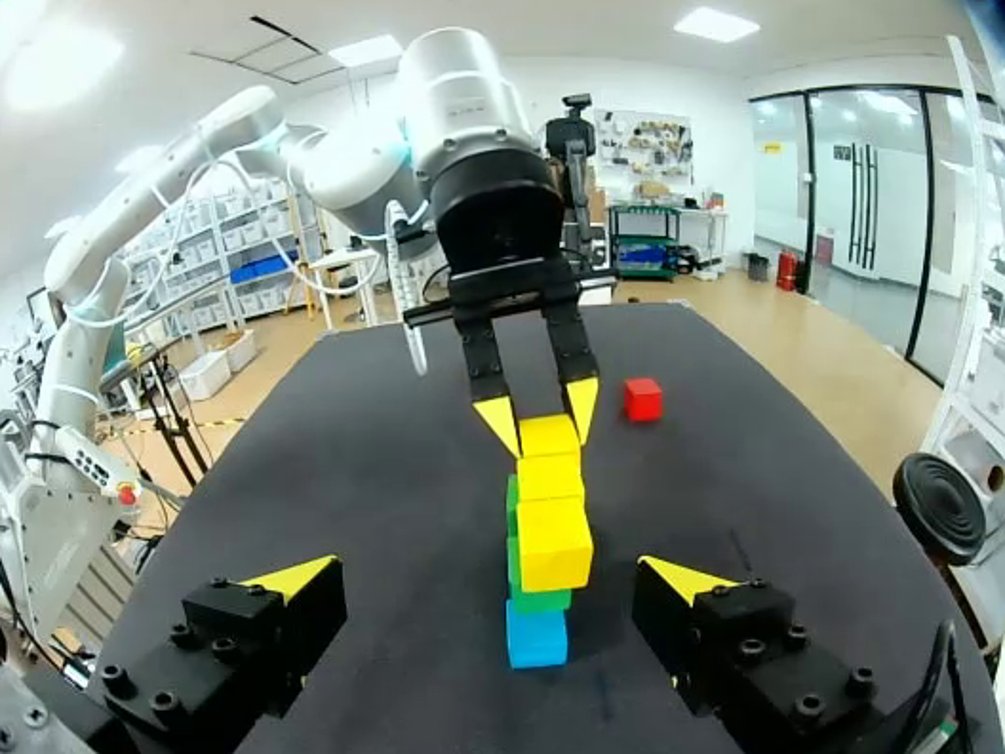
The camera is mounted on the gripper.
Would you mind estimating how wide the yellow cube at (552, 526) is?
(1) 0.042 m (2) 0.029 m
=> (2) 0.029 m
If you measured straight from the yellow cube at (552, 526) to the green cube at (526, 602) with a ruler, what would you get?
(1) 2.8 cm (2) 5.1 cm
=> (2) 5.1 cm
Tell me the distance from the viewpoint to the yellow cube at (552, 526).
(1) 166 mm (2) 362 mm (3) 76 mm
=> (1) 166 mm
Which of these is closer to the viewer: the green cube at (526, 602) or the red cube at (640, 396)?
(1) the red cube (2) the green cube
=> (2) the green cube
